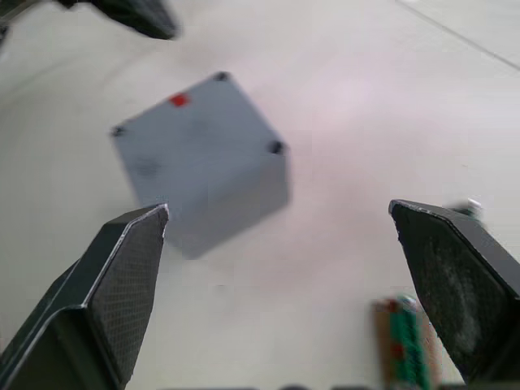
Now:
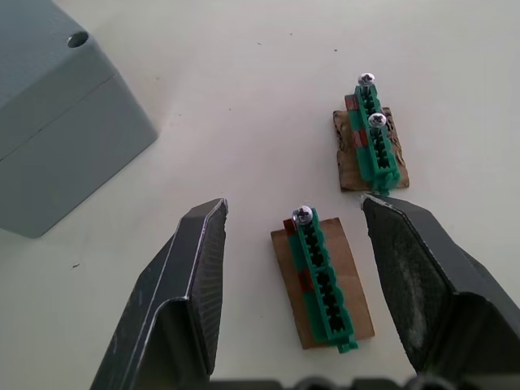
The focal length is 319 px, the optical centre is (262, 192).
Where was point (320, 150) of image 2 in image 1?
hidden
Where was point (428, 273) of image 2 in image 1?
on the gripper
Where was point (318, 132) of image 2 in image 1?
hidden
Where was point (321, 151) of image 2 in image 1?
hidden
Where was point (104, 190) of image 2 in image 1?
[246, 233]
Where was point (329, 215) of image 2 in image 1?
hidden
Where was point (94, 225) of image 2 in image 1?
[236, 259]
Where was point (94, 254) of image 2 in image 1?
[235, 282]
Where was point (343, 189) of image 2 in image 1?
hidden
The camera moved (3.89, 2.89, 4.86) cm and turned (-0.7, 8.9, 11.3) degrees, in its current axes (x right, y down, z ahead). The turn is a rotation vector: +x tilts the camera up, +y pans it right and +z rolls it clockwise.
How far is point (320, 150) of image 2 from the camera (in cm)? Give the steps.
Same point in image 1: hidden, so can't triangulate
Estimated depth ≈ 14.6 cm
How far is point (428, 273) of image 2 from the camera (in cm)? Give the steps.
Same point in image 1: it moves with the camera, so can't triangulate
Estimated depth ≈ 6.2 cm
